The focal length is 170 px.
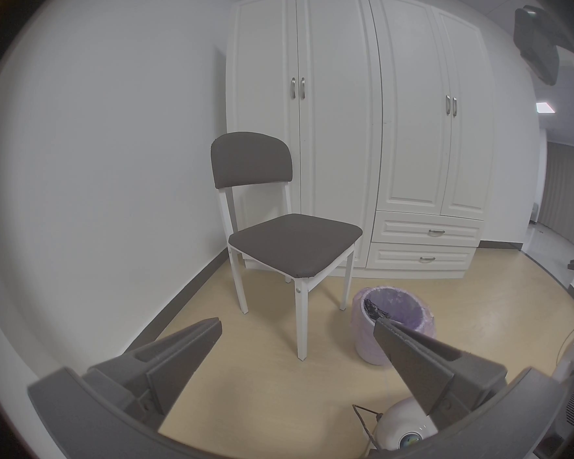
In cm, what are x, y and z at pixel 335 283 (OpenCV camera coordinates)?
(29.2, 32.6, 97.4)

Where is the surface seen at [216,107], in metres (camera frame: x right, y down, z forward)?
(-0.504, -0.871, 1.007)

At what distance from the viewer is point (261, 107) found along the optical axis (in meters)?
0.752

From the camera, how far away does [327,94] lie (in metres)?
0.666

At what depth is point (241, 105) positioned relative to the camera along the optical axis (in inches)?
30.08

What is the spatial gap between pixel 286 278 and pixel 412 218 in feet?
2.646

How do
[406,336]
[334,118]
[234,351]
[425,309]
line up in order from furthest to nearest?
[334,118] → [234,351] → [425,309] → [406,336]

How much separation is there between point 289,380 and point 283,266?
446mm

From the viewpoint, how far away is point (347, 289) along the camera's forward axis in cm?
71.3

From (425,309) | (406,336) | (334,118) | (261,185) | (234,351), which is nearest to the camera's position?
(406,336)

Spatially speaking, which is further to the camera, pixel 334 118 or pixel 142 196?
pixel 334 118

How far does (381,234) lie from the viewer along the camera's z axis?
0.855 metres

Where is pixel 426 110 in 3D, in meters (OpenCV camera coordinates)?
(0.674, -0.603, 0.570)

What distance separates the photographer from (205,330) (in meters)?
0.075

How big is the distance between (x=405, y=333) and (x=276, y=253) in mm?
400

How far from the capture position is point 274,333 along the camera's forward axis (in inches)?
26.11

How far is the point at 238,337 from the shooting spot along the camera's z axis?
64.7cm

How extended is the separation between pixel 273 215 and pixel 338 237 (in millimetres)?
492

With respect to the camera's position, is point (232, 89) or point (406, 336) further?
point (232, 89)

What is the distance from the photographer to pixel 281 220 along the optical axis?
2.371ft

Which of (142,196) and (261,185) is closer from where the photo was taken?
(142,196)

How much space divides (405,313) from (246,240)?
633 mm

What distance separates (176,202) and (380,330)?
978 millimetres
